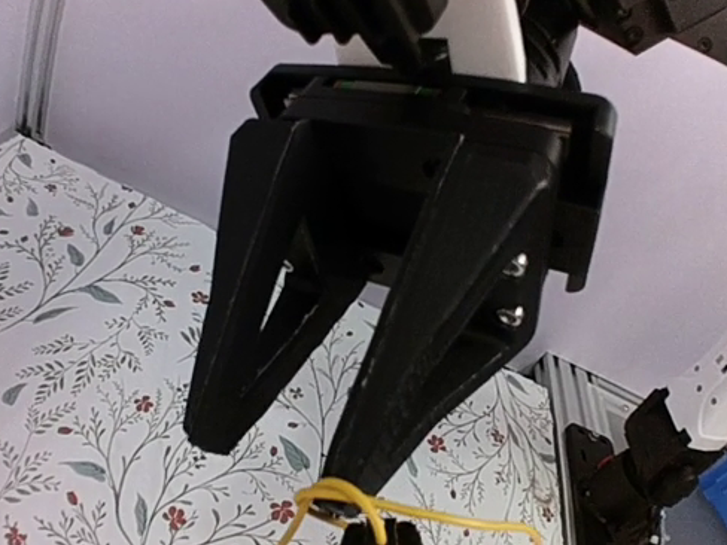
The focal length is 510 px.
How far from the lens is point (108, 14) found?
1.540ft

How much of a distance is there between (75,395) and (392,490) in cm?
25.1

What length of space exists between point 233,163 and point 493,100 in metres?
0.066

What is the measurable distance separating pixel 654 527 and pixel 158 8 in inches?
30.58

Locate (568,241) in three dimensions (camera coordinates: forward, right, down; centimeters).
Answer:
(13.0, 5.5, -0.8)

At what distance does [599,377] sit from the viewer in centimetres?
62.9

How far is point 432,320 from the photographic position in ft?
0.305

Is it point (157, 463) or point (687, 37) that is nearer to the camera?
point (687, 37)

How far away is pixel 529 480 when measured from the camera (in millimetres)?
440

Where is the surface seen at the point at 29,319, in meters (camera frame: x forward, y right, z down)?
(0.342, -0.265, 0.035)

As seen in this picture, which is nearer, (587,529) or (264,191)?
(264,191)

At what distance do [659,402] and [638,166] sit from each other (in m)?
0.255

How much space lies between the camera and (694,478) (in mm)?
337

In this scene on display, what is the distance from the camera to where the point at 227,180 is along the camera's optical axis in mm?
121

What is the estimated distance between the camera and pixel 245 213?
116mm

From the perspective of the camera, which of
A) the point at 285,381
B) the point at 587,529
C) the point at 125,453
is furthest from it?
the point at 587,529

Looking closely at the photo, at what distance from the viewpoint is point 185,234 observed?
0.500 metres
